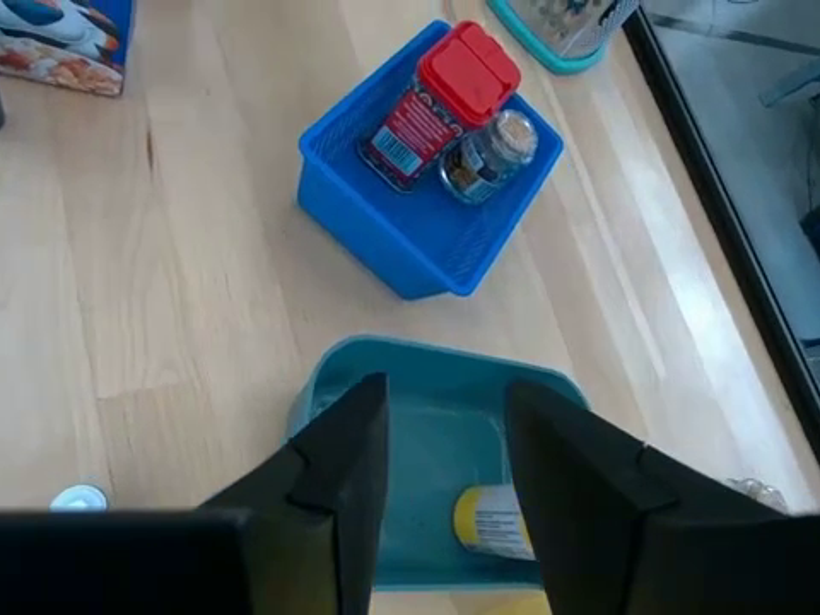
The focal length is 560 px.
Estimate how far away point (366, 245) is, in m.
0.301
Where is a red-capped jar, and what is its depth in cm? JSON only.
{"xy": [438, 103], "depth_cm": 29.0}
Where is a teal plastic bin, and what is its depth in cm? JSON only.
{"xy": [429, 429], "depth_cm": 30.6}
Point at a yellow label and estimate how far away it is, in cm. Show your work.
Pixel: (492, 520)
Endpoints: (493, 486), (493, 554)
Apparent span = 554 - 486 = 68 px
Physical span: about 3.2 cm
Depth = focal length * physical span / apparent span = 560 * 3.2 / 68 = 26.4 cm
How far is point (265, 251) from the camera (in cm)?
29.8
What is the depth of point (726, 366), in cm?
45.9
